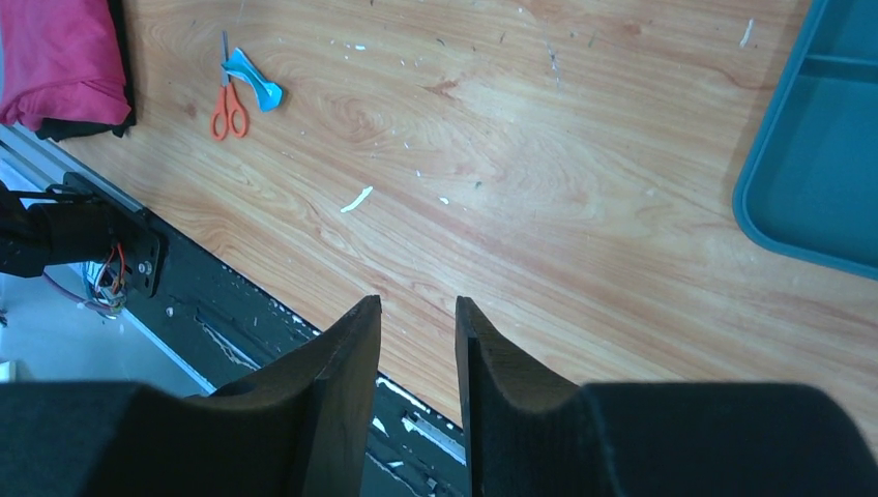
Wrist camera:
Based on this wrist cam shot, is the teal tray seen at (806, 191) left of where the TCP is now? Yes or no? no
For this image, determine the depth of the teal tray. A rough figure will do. Estimated at 20 centimeters.
